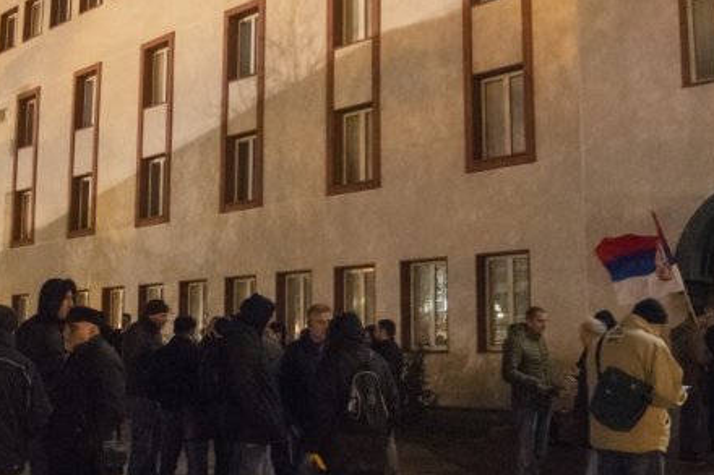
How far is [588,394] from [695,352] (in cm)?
402

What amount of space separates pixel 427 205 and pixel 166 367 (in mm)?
8796

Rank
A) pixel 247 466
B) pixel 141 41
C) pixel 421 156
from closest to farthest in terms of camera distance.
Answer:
pixel 247 466 → pixel 421 156 → pixel 141 41

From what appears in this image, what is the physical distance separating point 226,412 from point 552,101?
9.66 metres

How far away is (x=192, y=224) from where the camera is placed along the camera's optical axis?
2094 cm

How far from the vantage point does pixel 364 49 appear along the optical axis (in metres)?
17.8

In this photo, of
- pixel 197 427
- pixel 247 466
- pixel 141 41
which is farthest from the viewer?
pixel 141 41

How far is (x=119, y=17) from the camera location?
78.9ft

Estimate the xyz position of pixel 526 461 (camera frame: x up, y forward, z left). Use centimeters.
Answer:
(-220, 862, -167)

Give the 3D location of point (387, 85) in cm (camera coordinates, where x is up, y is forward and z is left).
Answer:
(295, 1724, -59)

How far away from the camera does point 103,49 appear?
80.0 feet

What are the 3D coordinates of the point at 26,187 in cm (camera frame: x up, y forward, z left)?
(148, 2670, 975)

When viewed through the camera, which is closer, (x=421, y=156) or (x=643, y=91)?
(x=643, y=91)

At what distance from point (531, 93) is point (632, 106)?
2198 millimetres

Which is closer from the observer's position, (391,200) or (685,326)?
(685,326)

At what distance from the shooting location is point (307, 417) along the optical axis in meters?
6.91

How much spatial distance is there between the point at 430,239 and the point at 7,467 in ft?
37.5

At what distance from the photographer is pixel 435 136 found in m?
16.4

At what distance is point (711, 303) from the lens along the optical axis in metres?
12.4

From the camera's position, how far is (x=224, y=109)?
20500mm

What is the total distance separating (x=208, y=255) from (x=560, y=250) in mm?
9062

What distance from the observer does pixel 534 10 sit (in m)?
15.2

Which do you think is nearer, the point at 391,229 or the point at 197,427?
the point at 197,427
